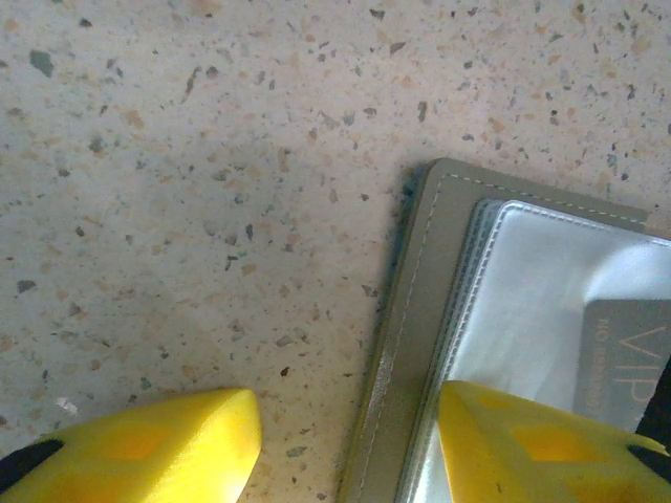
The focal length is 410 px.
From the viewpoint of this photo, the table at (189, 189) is 0.08 m away.
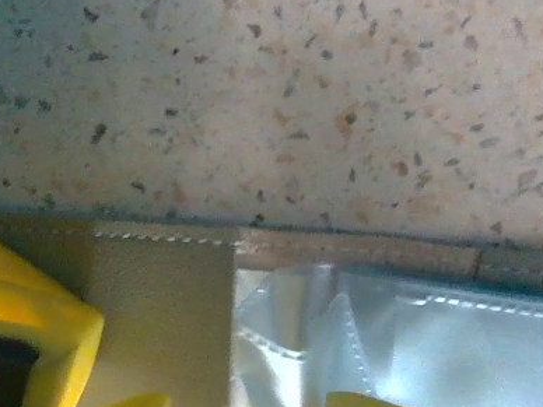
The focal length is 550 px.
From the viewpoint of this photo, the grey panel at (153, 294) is 0.11 m away.
